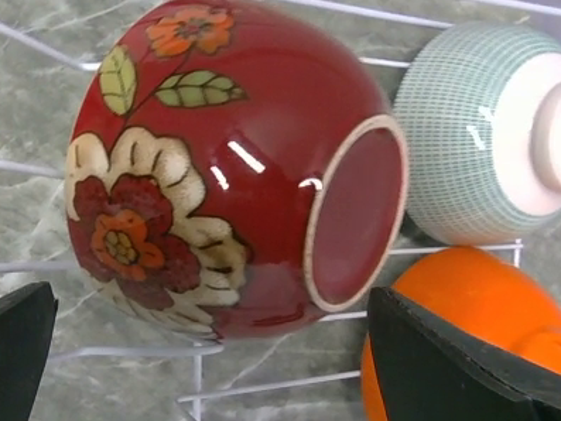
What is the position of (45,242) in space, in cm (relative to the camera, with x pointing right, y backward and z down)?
(-9.8, -22.3, 1.3)

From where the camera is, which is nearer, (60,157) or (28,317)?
(28,317)

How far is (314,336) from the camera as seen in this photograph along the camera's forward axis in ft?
0.95

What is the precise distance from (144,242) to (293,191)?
0.04 metres

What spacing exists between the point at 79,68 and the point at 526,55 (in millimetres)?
191

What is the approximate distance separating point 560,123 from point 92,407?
23.4 cm

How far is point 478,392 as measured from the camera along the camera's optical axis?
0.08m

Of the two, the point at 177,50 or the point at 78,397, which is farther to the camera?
the point at 78,397

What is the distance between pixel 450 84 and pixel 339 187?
12.8cm

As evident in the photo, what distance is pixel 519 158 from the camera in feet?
0.80

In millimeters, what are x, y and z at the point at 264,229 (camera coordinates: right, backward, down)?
(-4, -139, 5)

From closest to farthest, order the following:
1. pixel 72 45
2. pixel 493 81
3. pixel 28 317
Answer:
pixel 28 317 → pixel 72 45 → pixel 493 81

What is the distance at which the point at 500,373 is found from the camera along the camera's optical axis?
0.09 meters

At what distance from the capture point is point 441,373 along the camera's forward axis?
99 millimetres

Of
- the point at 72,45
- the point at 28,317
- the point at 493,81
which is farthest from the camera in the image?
the point at 493,81

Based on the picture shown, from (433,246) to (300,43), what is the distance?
0.19 m

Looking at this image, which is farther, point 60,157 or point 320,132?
point 60,157

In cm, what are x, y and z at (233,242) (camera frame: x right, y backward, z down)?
(-1.2, -13.9, 0.8)

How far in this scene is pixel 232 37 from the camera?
0.15 metres

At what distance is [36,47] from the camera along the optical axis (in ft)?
0.71

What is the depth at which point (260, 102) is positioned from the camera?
0.14 meters

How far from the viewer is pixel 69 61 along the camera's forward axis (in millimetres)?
220

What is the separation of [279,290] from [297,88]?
5.3 centimetres
